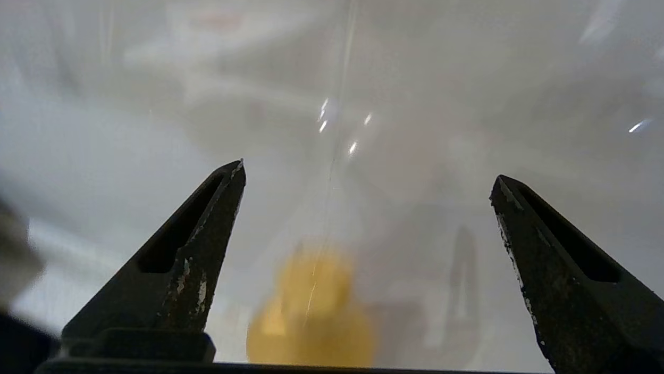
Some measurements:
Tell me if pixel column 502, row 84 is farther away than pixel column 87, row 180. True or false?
False.
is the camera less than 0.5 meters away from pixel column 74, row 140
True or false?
True.
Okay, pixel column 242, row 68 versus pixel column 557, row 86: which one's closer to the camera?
Pixel column 557, row 86.
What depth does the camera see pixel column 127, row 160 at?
0.262 meters.
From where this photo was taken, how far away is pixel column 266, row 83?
0.193 meters.
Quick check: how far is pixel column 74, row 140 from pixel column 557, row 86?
0.319 meters.
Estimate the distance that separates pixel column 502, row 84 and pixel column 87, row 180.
0.315 meters.
